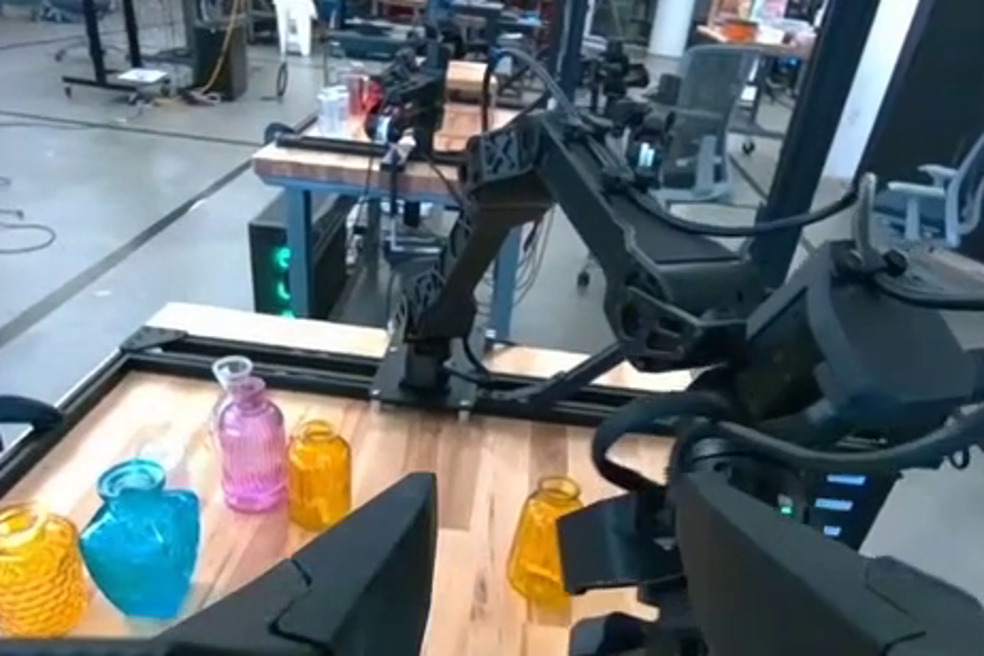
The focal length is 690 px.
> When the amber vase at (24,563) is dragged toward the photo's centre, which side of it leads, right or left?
Right.
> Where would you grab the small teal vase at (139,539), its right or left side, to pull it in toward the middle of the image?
Right.
